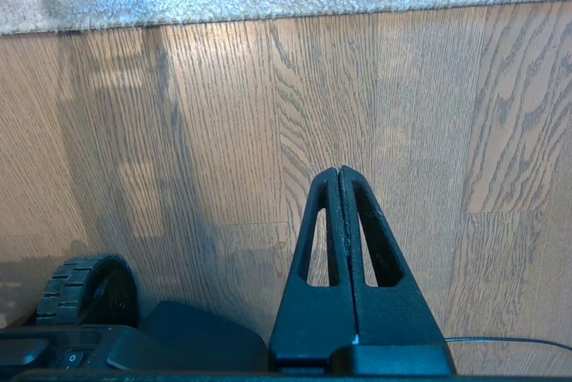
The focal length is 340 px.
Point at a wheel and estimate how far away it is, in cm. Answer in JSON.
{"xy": [89, 289], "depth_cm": 43.6}
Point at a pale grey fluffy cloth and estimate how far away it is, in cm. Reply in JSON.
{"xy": [0, 16], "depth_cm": 38.1}
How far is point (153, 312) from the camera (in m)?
0.498
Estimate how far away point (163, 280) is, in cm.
54.2
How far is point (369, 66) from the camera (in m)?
0.407
